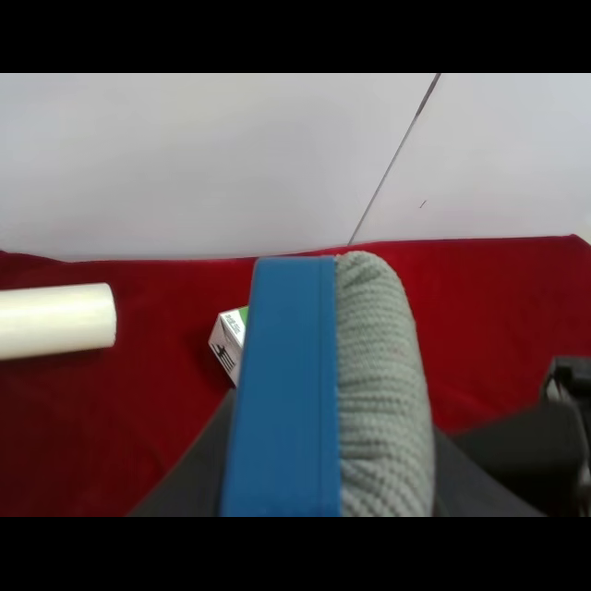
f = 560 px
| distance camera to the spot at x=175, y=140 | 18.7 inches |
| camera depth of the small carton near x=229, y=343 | 17.9 inches |
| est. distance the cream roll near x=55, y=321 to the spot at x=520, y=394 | 17.5 inches |
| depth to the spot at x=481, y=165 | 25.9 inches |
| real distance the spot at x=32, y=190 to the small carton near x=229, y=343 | 7.9 inches |
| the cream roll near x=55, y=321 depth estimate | 15.7 inches |
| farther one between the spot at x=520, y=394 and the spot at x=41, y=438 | the spot at x=520, y=394 |
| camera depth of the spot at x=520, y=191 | 28.7 inches |
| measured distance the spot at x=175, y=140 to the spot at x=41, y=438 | 10.0 inches |
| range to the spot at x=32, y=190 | 18.0 inches |
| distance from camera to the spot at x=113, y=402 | 16.2 inches |
